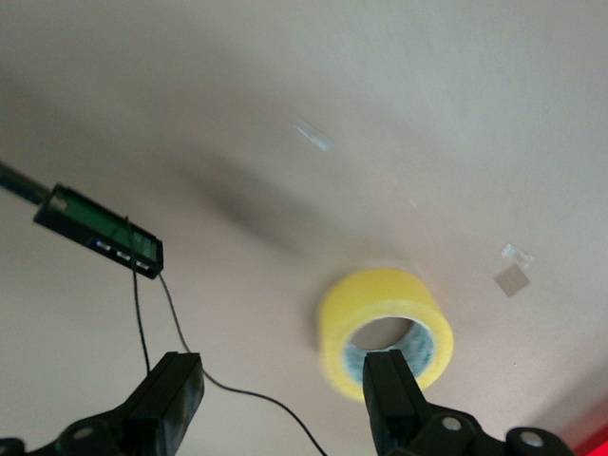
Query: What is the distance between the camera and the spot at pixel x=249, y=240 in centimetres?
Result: 30.9 cm
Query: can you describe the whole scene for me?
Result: two black gripper fingers reach in from the bottom over a plain, pale surface, with a yellow roll of tape by the right one. on the left there's a dark, slim device with a greenish screen, and thin dark wires run down near it. a few little scraps are stuck to the surface, and a bit of something red shows in the bottom right corner.
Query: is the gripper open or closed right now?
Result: it's open
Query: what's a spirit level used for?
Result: it's used to check whether a surface is perfectly horizontal or vertical.
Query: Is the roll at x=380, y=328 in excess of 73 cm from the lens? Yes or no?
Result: no
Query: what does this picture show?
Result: a gripper's black fingers over a pale surface with a yellow roll of tape and a dark device with a small screen on it.
